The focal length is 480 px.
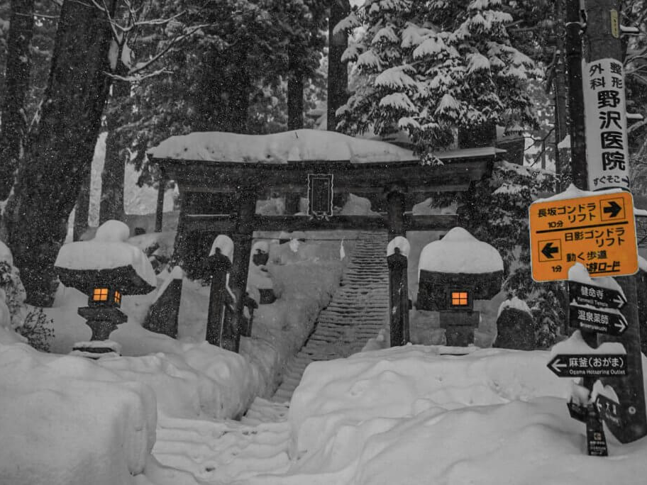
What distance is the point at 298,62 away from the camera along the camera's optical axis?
16.0 meters

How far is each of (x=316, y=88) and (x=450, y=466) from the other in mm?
26216

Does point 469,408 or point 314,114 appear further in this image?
point 314,114

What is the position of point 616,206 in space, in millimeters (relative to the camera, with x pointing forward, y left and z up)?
(3243, -2021, 247)

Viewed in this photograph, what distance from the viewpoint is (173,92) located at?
15.7m

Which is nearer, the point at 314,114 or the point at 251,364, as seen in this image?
the point at 251,364

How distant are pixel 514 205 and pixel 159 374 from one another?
8.64 metres

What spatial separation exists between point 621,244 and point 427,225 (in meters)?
8.18

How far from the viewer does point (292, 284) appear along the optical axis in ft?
56.6

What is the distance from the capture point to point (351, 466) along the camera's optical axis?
165 inches

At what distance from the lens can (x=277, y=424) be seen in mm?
7318

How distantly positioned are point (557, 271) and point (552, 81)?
40.0 feet

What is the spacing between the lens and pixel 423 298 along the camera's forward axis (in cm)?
797

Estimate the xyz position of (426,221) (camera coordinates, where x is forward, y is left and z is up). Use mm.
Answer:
(11366, -2464, 499)

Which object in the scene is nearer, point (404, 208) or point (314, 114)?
point (404, 208)

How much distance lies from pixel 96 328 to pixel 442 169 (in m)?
7.55

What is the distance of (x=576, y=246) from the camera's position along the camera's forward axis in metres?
3.41

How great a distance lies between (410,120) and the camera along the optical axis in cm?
1012

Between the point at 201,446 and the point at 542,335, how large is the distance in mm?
8163

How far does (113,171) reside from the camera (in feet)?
73.1

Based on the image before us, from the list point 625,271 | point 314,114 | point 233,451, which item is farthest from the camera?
point 314,114

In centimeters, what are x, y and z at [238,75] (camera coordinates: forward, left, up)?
(1426, 250, 493)

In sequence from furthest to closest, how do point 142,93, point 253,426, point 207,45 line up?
point 142,93 → point 207,45 → point 253,426
